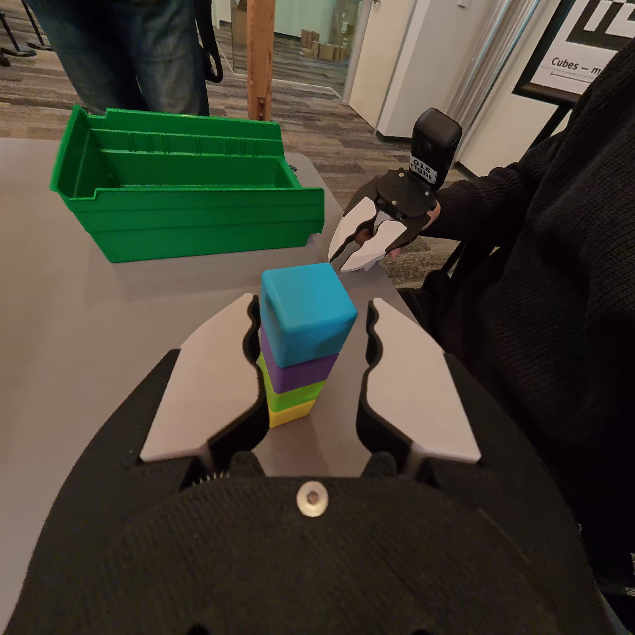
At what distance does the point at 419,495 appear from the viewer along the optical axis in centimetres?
5.1

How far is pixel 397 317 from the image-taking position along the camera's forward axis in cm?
10.9

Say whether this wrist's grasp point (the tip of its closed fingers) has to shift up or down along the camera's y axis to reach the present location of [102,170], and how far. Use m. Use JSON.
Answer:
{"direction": "up", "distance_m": 0.201}

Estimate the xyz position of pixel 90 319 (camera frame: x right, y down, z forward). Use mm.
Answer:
(-244, 3, 285)

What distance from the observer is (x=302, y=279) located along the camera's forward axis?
14.4 cm

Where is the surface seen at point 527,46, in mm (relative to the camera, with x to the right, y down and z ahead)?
(1625, -2102, 2063)

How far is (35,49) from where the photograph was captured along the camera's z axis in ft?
8.376

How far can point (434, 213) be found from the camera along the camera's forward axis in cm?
39.9

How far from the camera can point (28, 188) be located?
15.35 inches

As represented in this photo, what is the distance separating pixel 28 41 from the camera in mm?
2604

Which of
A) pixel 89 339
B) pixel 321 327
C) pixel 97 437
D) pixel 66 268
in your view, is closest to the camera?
pixel 97 437

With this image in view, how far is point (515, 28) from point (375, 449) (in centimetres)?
336.2

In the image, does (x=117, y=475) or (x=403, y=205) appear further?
(x=403, y=205)

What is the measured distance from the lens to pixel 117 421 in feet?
0.222

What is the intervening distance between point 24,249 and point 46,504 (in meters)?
0.300

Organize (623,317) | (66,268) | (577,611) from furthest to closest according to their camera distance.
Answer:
(66,268), (623,317), (577,611)

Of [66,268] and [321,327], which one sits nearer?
[321,327]

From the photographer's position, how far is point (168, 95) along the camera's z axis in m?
0.740

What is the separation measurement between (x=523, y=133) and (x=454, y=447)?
3.085 m

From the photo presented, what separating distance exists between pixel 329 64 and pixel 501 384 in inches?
230.20

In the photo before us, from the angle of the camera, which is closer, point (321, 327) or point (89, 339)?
point (321, 327)

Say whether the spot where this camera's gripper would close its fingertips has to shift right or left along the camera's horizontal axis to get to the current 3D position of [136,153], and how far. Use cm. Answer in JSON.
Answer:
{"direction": "left", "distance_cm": 27.4}

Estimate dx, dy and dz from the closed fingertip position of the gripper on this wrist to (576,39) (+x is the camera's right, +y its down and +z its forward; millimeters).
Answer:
(520, -546, 388)

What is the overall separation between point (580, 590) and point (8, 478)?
0.323 metres

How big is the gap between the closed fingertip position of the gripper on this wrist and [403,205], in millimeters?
242

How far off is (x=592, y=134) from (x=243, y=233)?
407mm

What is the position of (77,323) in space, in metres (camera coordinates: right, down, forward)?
(-0.253, 0.006, 0.280)
